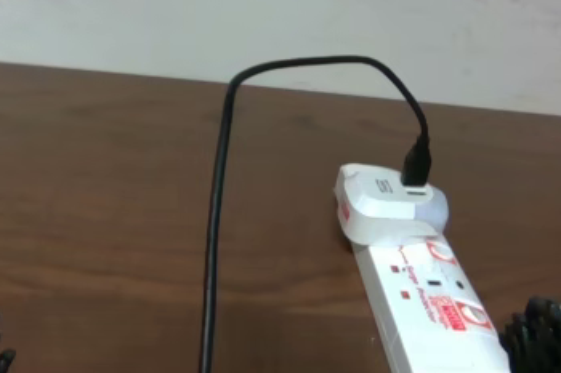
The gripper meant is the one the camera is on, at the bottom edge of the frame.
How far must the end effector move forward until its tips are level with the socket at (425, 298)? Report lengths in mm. 176 millimeters.
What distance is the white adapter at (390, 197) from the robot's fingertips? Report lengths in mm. 262 millimeters.
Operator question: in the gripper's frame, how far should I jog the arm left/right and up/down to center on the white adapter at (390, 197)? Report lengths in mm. Right by 95 millimeters and down by 88 millimeters.
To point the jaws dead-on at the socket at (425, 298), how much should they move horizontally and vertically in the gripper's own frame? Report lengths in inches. Right by 4.2 inches and down by 5.0 inches.
